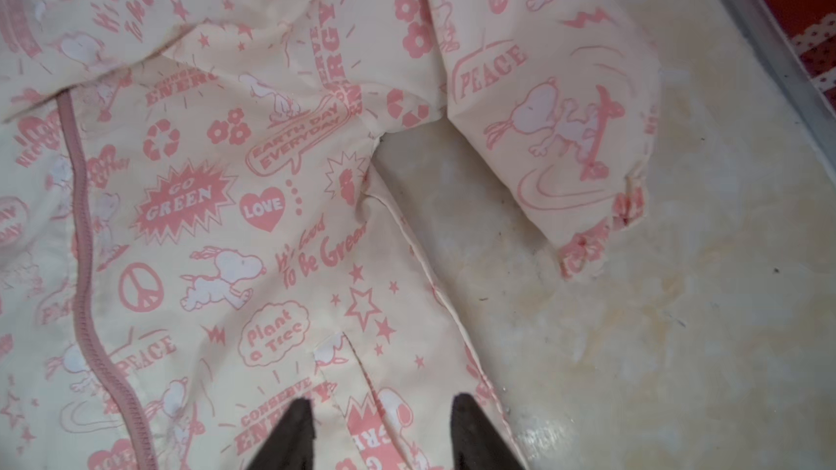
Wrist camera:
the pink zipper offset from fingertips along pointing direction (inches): 4
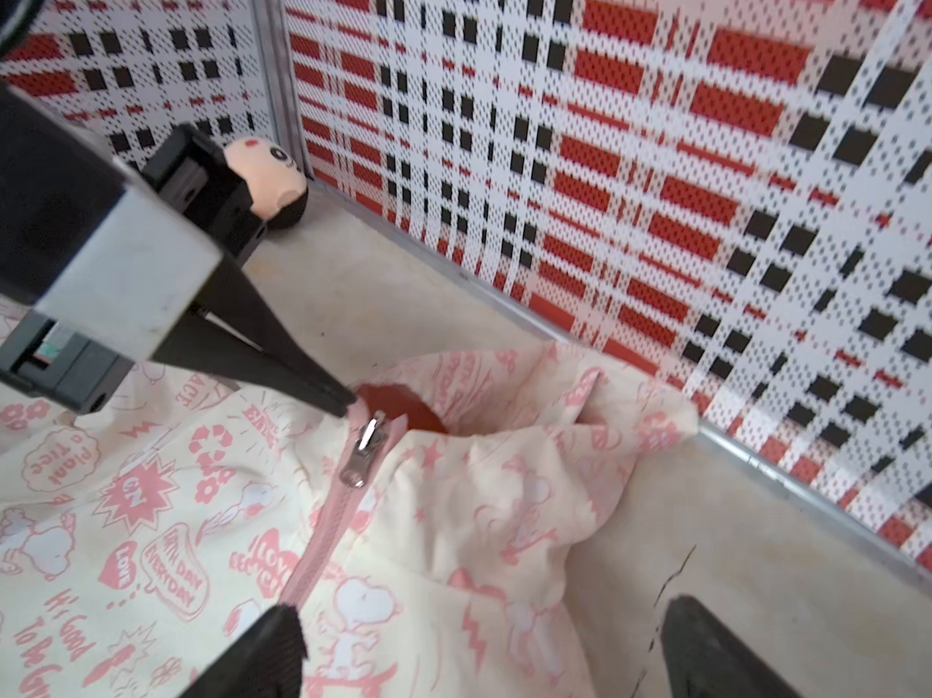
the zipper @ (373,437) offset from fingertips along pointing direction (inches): 5
